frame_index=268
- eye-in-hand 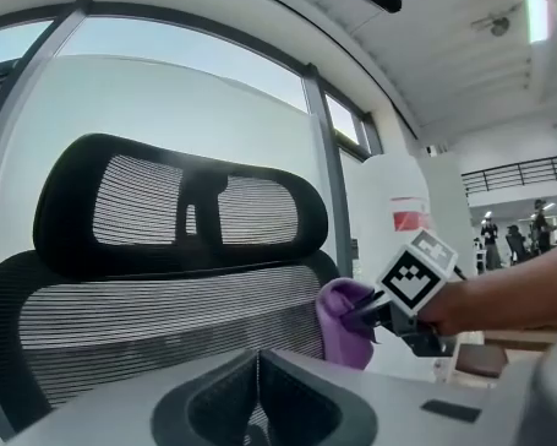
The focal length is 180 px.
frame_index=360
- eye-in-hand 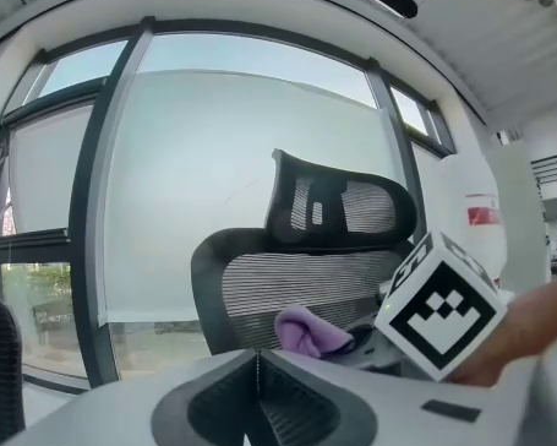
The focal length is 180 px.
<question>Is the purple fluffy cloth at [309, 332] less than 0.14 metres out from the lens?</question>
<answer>nope</answer>
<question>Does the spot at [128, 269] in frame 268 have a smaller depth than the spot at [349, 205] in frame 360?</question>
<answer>yep</answer>
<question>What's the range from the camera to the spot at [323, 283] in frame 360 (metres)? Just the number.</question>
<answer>0.308</answer>
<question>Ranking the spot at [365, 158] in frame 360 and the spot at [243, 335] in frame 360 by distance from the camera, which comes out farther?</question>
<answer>spot at [365, 158] in frame 360</answer>
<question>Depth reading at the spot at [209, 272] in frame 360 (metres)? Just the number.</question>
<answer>0.223</answer>
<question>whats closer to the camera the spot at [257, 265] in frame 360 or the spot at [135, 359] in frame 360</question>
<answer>spot at [257, 265] in frame 360</answer>
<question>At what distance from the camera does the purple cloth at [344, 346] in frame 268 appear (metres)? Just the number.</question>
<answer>0.281</answer>
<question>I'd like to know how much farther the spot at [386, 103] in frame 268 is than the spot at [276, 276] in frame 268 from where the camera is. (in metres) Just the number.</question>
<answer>1.447</answer>
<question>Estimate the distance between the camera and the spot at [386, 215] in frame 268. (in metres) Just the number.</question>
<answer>0.543</answer>
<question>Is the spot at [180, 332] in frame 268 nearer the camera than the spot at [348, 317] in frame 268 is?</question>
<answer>yep</answer>
